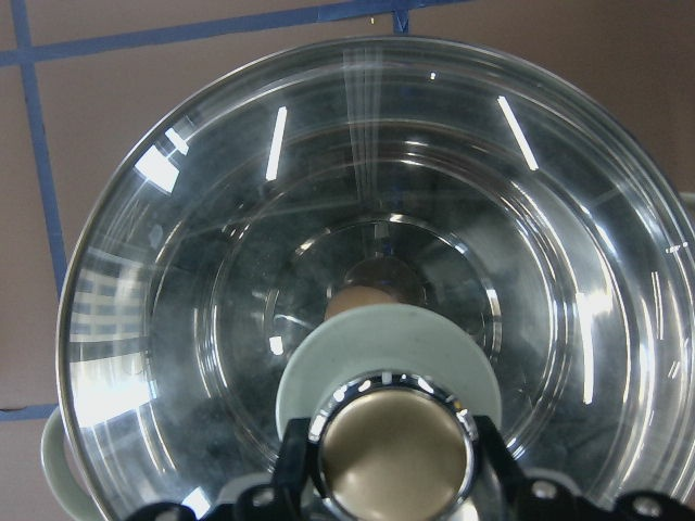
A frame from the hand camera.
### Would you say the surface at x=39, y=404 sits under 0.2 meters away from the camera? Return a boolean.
false

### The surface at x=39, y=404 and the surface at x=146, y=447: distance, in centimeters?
Straight line: 18.6 centimeters.

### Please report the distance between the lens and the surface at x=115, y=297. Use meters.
It's roughly 0.206 meters from the lens.

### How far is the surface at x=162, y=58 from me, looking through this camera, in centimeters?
Close to 31.8 centimeters.

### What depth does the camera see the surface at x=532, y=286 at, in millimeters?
Roughly 267 millimeters from the viewpoint.

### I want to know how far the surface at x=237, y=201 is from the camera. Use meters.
About 0.240 meters from the camera.

